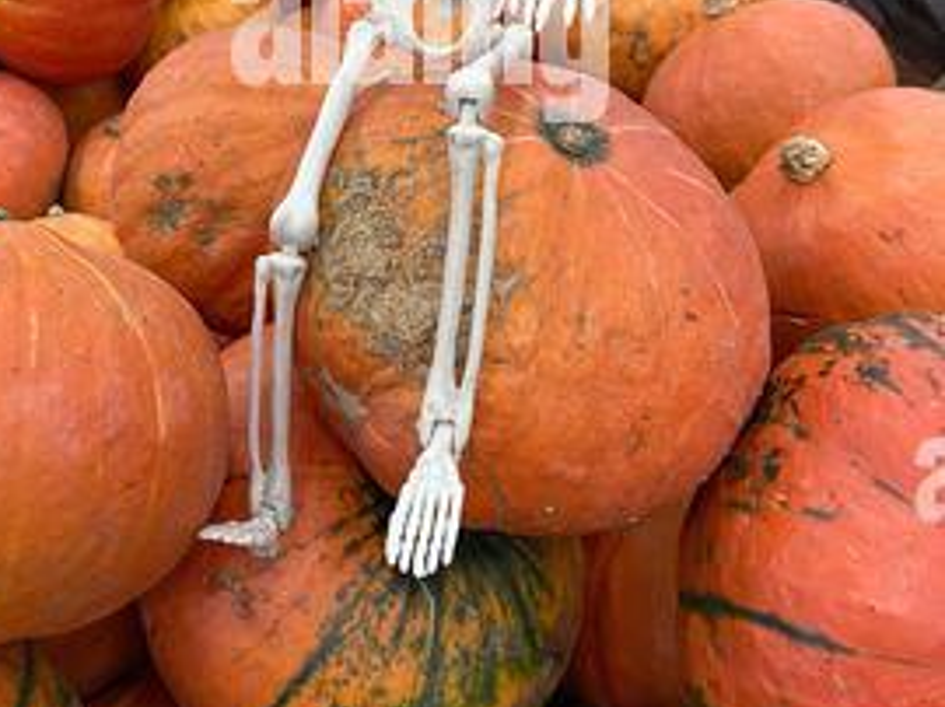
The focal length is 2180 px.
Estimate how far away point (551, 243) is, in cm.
77.6
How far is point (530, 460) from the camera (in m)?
0.759
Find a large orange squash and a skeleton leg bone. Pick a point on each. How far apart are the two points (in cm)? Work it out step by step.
Large orange squash: pixel (561, 306), depth ≈ 76.8 cm
Skeleton leg bone: pixel (446, 390), depth ≈ 74.3 cm
Offset across the image ≈ 4.9 cm
Depth offset = 76.8 - 74.3 = 2.5 cm
Total distance = sqrt(offset across the image^2 + depth offset^2) = sqrt(4.9^2 + 2.5^2) = 5.5 cm
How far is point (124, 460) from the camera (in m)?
0.748
